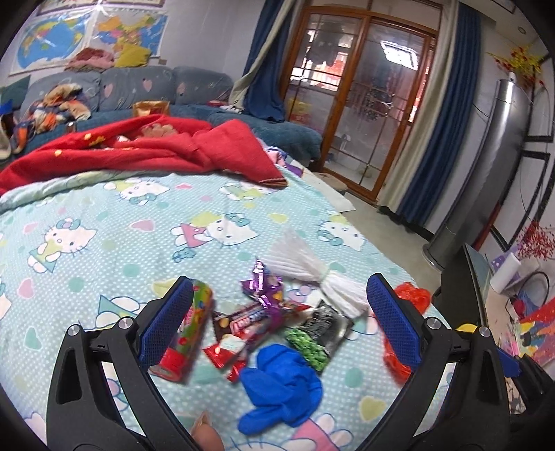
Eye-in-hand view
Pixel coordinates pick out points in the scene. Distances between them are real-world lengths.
The distance from the point at (425, 167) to the point at (346, 99) is 1.1 meters.
Going straight from the point at (262, 206) to the point at (356, 167) covers 2.2 meters.
Seen from the camera, the point at (356, 167) lies at a depth of 2.3 meters.
Comparing the point at (369, 83) and the point at (262, 206), the smaller distance from the camera belongs to the point at (262, 206).
Depth-wise, the point at (346, 99) exceeds the point at (425, 167) by 0.5 meters.
The camera is separated from the point at (453, 160) by 1.4 meters.
The depth of the point at (182, 123) is 0.5 meters.
